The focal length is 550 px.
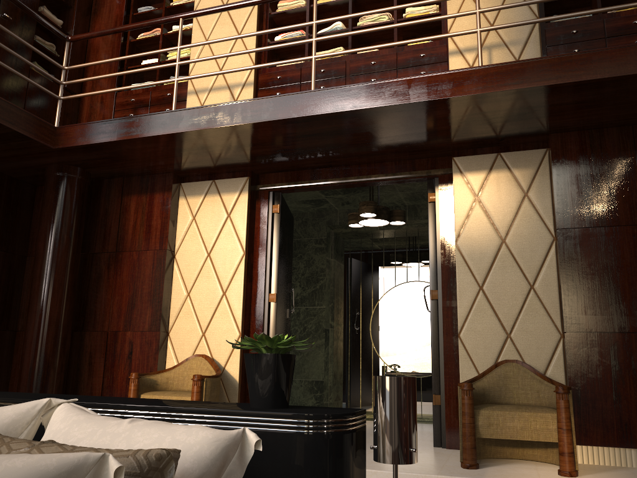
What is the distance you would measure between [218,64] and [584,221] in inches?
118

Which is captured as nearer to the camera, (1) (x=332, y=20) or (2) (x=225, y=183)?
(1) (x=332, y=20)

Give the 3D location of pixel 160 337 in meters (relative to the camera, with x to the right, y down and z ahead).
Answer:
(-1.15, 0.72, 4.00)

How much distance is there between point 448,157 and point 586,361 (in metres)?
1.57

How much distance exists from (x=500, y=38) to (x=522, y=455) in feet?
8.75

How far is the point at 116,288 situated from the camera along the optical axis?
13.8 ft

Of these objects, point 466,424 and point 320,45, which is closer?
point 466,424

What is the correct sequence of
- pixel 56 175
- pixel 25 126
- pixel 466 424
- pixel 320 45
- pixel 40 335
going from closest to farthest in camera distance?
pixel 466 424
pixel 25 126
pixel 40 335
pixel 56 175
pixel 320 45

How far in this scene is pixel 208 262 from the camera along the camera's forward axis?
411 cm

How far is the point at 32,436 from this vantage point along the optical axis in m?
1.42

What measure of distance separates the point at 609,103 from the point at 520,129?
503mm

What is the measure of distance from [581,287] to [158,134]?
2.76m

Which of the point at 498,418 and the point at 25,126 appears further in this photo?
the point at 25,126

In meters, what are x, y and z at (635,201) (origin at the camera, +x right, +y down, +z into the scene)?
(1.83, -0.21, 3.19)

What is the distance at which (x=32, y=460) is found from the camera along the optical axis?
2.88ft

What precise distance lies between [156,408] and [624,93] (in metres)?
2.78

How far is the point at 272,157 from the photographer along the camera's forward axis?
3.92 meters

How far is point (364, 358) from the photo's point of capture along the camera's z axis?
5.51 meters

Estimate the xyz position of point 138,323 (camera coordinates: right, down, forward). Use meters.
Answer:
(-1.33, 0.63, 4.08)

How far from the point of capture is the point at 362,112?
3.20 m

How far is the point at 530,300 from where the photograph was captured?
3.34 meters

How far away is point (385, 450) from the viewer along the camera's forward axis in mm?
1166

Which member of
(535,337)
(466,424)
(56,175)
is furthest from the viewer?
(56,175)
